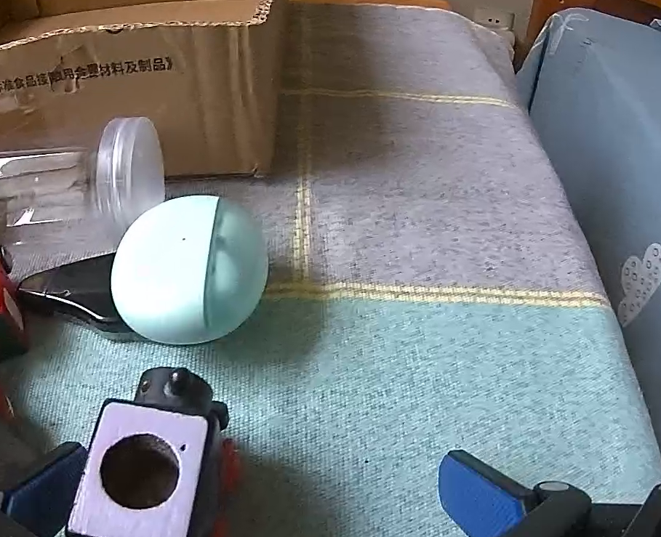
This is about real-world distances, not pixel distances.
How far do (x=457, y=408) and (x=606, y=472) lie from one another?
58 millimetres

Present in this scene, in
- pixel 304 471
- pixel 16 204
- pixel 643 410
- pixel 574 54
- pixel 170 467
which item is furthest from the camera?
pixel 574 54

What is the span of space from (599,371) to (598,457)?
36 mm

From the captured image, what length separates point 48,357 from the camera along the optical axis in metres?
0.17

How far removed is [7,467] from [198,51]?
6.30 inches

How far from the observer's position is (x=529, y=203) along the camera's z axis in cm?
24.6

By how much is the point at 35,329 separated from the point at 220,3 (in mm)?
307

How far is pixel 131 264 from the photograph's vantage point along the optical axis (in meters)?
0.16

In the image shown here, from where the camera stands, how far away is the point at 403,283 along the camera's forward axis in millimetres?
207

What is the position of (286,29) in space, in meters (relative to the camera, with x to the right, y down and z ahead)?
(-0.027, -0.174, 0.367)

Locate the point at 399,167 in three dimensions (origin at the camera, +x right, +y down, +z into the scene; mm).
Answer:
(34, -49, 257)

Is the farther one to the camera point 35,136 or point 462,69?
point 462,69

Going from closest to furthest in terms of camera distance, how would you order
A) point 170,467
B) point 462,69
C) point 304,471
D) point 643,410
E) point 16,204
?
point 170,467, point 304,471, point 643,410, point 16,204, point 462,69

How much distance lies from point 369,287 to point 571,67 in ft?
2.45

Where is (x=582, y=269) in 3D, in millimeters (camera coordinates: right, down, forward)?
(110, -2, 218)

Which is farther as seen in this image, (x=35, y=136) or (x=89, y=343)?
(x=35, y=136)

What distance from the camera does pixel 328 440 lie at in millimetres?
161

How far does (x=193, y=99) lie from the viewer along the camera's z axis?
0.20 meters

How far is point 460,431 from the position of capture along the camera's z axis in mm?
165

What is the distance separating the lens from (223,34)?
186 millimetres

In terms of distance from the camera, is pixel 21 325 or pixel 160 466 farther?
pixel 21 325

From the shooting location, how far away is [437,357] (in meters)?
0.18

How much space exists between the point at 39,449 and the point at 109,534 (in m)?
0.08
